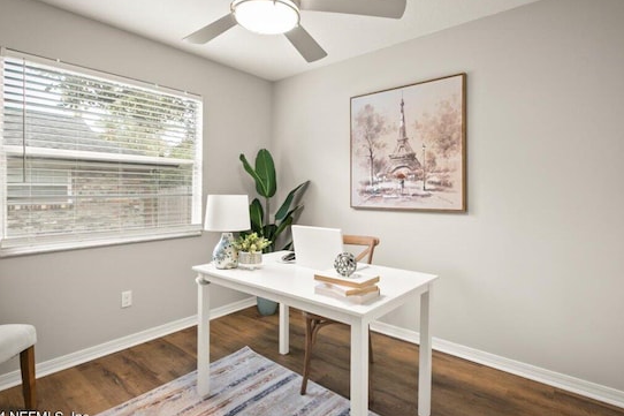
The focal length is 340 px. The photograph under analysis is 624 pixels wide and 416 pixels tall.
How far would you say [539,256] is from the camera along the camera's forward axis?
7.07ft

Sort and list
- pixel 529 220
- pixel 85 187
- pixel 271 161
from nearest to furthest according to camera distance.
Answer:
pixel 529 220 → pixel 85 187 → pixel 271 161

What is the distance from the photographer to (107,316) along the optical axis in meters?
2.70

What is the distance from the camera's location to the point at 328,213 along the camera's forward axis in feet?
11.1

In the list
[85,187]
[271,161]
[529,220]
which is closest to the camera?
[529,220]

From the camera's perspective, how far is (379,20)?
2378 mm

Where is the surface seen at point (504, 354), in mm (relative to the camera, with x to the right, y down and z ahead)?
(1363, 1025, 2332)

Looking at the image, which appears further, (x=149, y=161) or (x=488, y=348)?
(x=149, y=161)

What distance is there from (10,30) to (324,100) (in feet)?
7.69

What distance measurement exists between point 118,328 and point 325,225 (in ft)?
6.35

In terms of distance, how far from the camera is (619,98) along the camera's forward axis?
183 cm

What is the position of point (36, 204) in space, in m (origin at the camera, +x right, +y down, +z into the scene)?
(-1.85, -0.03, 2.37)

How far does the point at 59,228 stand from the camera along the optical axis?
2.47m

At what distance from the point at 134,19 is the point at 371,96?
76.1 inches

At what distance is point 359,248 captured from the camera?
3.11 metres

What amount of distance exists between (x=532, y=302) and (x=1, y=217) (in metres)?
3.48

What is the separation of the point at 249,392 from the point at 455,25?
115 inches

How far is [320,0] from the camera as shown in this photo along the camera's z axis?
1588mm

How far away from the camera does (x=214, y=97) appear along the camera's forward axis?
10.9 feet

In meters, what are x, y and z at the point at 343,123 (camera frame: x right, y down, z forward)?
(0.31, -0.82, 3.19)

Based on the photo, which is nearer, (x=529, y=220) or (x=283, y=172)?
(x=529, y=220)

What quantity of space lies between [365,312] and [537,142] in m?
1.72
